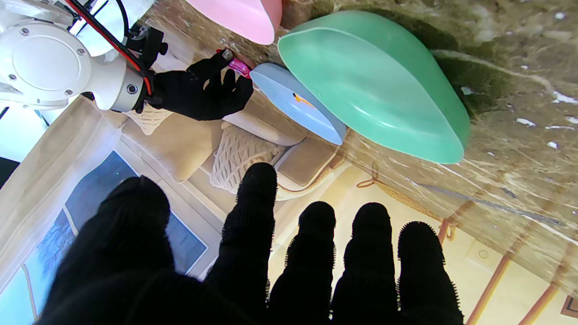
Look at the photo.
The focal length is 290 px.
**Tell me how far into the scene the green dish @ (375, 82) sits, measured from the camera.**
About 20.7 centimeters.

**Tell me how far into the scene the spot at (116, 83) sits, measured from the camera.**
About 33.4 centimeters.

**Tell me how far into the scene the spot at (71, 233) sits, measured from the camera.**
About 80.4 centimeters.

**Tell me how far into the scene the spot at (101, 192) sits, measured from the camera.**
About 83.9 centimeters.

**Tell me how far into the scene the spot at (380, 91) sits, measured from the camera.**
About 21.5 centimeters.

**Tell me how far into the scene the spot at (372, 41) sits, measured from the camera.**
About 13.1 centimeters.

